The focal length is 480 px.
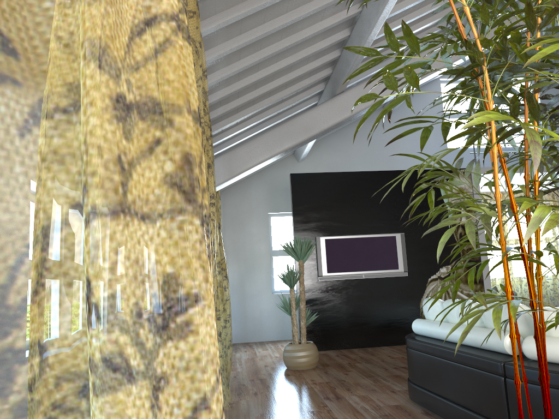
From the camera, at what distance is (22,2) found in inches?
240

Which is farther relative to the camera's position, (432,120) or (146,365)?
(146,365)

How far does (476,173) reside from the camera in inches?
70.6

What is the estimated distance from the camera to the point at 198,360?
43.7 ft

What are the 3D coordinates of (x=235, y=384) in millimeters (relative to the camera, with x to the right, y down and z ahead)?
(-443, 1765, 4883)

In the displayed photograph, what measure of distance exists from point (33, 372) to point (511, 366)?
9.29 meters

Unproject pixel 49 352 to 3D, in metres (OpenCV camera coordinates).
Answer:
(-5.33, 3.32, 11.23)

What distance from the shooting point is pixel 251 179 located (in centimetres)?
890

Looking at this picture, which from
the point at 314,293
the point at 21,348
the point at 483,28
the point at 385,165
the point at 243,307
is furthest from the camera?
the point at 385,165

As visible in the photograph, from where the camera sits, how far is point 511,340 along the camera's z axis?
142 cm

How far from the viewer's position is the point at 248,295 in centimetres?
856

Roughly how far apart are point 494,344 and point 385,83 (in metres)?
2.05

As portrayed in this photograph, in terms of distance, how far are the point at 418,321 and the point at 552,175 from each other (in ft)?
7.00

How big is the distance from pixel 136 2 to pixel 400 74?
27.2 ft

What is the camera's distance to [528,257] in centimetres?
159

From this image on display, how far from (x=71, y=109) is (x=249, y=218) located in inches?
263

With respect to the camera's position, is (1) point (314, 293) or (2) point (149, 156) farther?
(2) point (149, 156)

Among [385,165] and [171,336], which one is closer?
[385,165]

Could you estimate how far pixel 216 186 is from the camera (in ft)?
18.2

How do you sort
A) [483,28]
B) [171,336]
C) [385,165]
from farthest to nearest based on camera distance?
[171,336], [385,165], [483,28]

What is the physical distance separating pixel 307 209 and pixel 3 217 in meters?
4.10

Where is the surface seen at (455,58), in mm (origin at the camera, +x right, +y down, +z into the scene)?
(2201, -1887, 6052)

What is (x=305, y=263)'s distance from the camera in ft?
23.2
